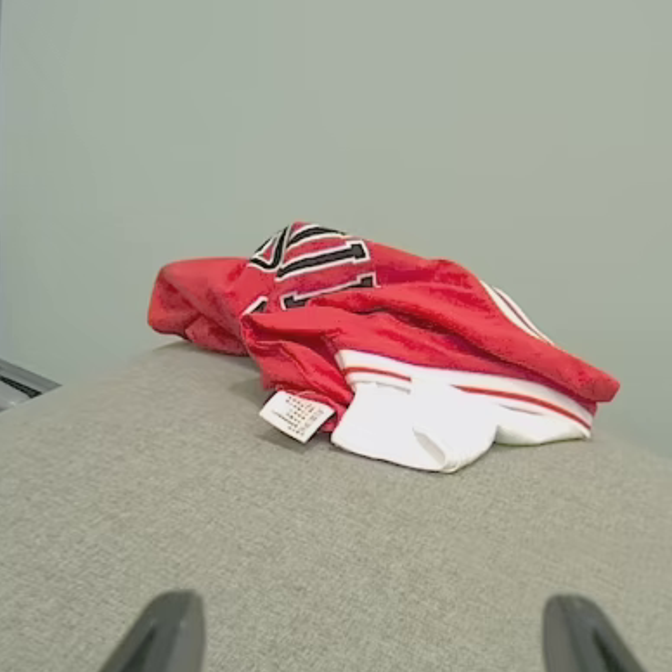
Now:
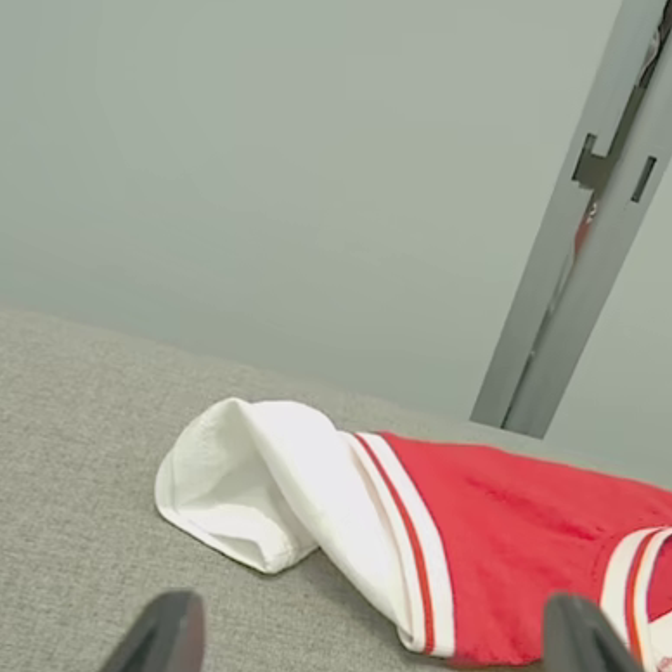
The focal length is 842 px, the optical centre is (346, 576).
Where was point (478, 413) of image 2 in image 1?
out of view
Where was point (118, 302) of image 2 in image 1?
hidden
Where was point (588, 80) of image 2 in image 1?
out of view
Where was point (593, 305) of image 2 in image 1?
out of view
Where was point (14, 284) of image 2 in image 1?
hidden
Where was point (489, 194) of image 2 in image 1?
out of view
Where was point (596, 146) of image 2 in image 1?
out of view
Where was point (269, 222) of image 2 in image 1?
out of view
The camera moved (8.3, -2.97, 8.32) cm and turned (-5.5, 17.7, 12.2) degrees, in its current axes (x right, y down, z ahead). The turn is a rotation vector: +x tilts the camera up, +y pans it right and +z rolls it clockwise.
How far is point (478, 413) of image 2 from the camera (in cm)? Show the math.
Match in image 1: out of view, so can't triangulate
Depth ≈ 78.9 cm
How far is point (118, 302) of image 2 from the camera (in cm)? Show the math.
Match in image 1: hidden, so can't triangulate
Depth ≈ 72.2 cm
